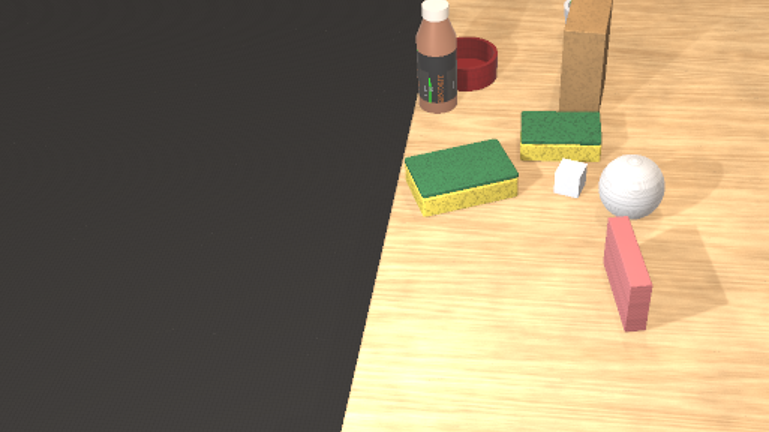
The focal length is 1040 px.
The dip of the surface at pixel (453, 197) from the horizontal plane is 88 deg.
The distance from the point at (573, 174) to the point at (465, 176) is 114 mm.
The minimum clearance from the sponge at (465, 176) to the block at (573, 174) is 39 mm.
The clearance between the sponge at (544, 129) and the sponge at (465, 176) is 25 mm.
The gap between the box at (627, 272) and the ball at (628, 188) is 44 mm.
